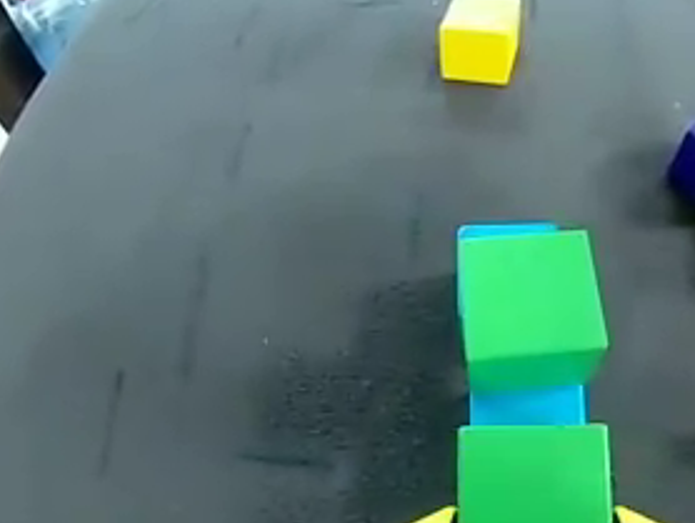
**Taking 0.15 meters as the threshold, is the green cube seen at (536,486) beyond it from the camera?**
No.

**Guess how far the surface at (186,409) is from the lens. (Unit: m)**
About 0.183 meters.

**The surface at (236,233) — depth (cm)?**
About 21.4 centimeters.

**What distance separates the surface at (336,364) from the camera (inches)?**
About 6.9 inches.

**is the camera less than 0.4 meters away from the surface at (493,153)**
Yes.

